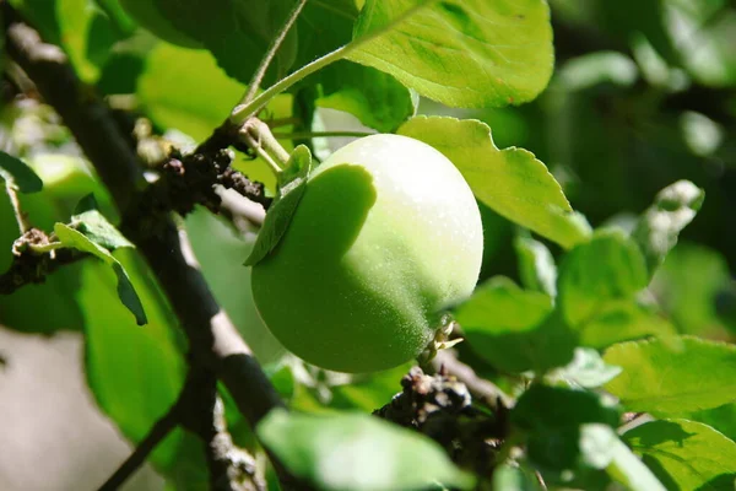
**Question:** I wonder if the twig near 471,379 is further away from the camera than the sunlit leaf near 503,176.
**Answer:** Yes

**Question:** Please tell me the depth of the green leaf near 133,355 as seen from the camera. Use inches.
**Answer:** 15.9

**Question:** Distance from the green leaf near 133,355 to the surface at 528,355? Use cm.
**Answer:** 18.8

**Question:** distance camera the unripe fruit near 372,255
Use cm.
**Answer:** 27.4

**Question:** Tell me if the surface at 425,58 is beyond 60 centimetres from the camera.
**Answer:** No

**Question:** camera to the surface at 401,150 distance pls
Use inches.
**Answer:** 11.2

